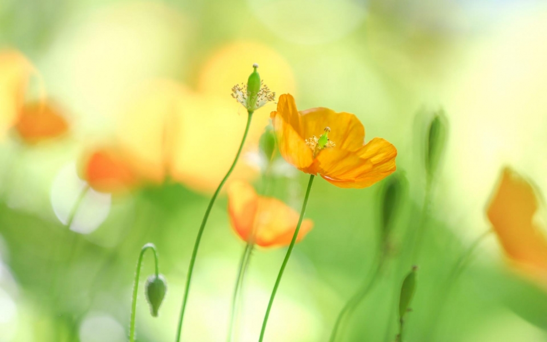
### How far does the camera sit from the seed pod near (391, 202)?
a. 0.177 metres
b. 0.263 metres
b.

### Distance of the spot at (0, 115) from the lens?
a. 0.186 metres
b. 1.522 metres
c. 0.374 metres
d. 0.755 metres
c.

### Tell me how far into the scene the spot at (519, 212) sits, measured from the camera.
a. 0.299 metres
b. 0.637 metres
a.

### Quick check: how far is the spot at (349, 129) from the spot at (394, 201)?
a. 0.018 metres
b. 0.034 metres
b.

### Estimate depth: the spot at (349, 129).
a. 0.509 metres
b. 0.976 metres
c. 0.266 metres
c.

